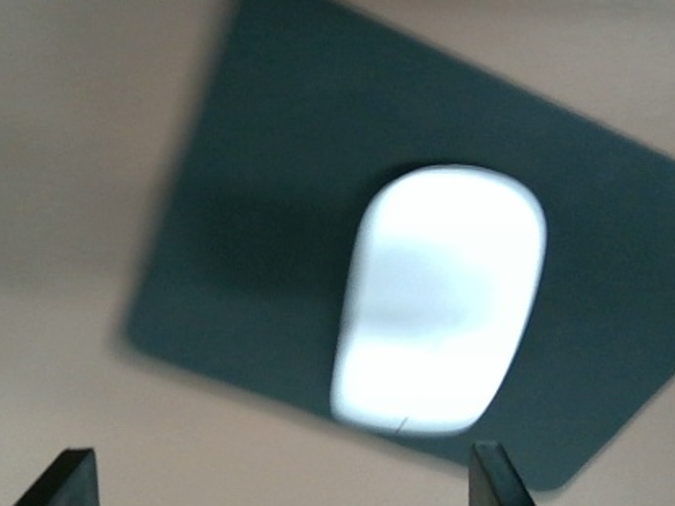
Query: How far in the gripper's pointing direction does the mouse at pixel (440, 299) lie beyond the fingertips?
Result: Approx. 5.9 cm.
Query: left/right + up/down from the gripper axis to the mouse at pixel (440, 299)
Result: 5.0 cm to the right and 2.9 cm up.
